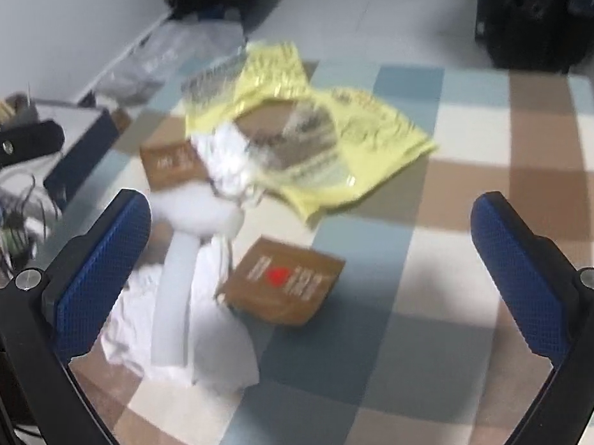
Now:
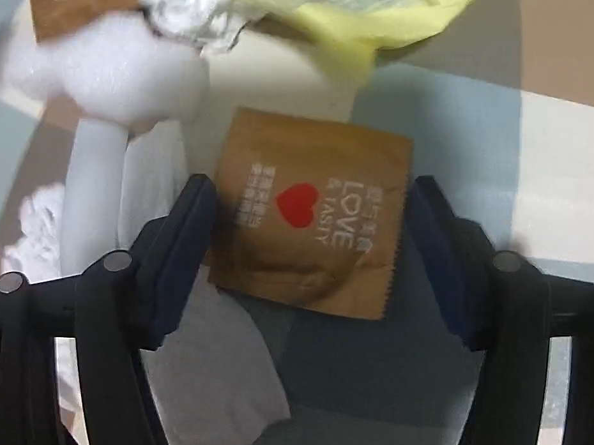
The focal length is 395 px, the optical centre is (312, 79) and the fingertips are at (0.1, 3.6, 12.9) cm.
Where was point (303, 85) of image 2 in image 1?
[291, 225]
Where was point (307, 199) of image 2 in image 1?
[283, 274]
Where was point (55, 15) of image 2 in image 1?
[161, 177]
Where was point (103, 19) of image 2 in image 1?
[188, 183]
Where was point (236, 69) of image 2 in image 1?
[258, 216]
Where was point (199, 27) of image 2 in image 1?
[240, 193]
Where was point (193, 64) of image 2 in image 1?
[237, 212]
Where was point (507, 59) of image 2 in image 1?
[409, 208]
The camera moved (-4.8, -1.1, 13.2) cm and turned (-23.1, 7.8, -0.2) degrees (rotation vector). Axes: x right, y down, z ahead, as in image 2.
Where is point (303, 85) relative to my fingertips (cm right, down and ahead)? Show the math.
In image 1: (291, 225)
Lens distortion: small
Without the rotation = (291, 225) rotated by (23.1, -7.8, 0.2) degrees = (238, 60)
Disparity in x = 238 − 303 = -65 px
Pixels from centre = 238 − 312 = -74 px
Depth = (focal length × move right − pixels from centre × move ahead) / disparity = (395 × (-4.8) − (-74) × 13.2) / (-65) = (-1896 − (-976.8)) / (-65) = -919.2 / (-65) = 14.1 cm
Right of the camera = (x − centre x) × depth / focal length = (303 − 312) × 14.1 / 395 = -0.3 cm
Down from the camera = (y − centre y) × depth / focal length = (85 − 79) × 14.1 / 395 = 0.2 cm
From the fingertips = (right, down, depth) − fingertips = (-0.3, 0.2, 14.1) − (0.1, 3.6, 12.9) = (-0.4, -3.4, 1.2) cm
If I closed now, would that point be between the fingertips? no
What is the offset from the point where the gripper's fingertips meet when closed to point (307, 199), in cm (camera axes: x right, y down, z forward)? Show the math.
In image 1: (283, 274)
Lens distortion: too large to triangulate
Estimated depth ≈ 10.9 cm
Right of the camera = (x − centre x) × depth / focal length = (307 − 312) × 10.9 / 395 = -0.1 cm
Down from the camera = (y − centre y) × depth / focal length = (199 − 79) × 10.9 / 395 = 3.3 cm
From the fingertips = (right, down, depth) − fingertips = (-0.1, 3.3, 10.9) − (0.1, 3.6, 12.9) = (-0.2, -0.3, -2.0) cm
If I closed now, would that point be between the fingertips? yes
